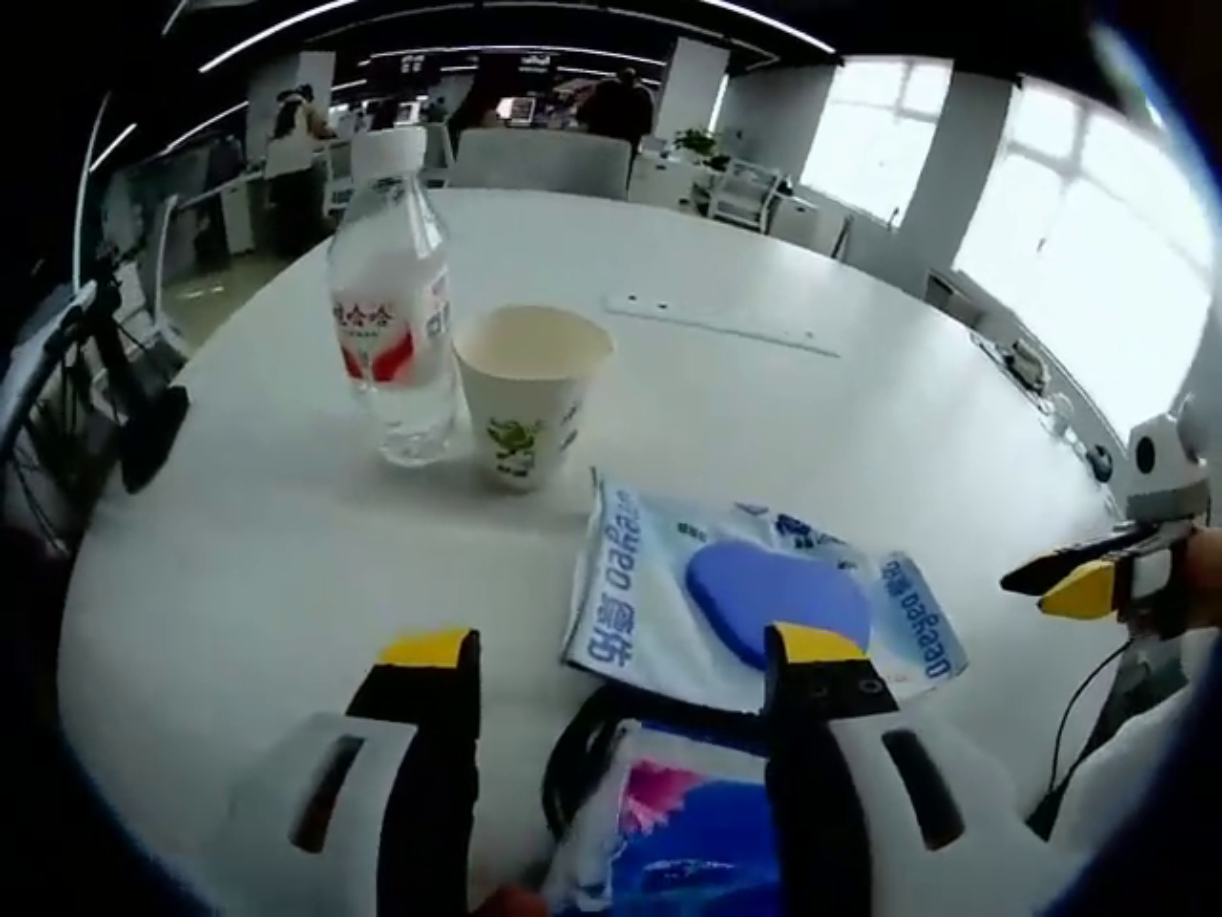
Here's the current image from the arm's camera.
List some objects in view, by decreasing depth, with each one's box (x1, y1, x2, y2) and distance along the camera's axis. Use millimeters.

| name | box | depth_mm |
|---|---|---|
| green potted plant | [674, 128, 718, 160] | 2608 |
| office chair | [708, 159, 783, 233] | 2560 |
| office chair | [449, 128, 632, 201] | 813 |
| paper cup | [454, 306, 615, 491] | 207 |
| blue oval object | [685, 541, 871, 671] | 171 |
| light blue plastic package | [561, 474, 968, 713] | 158 |
| clear plastic water bottle | [328, 128, 458, 466] | 126 |

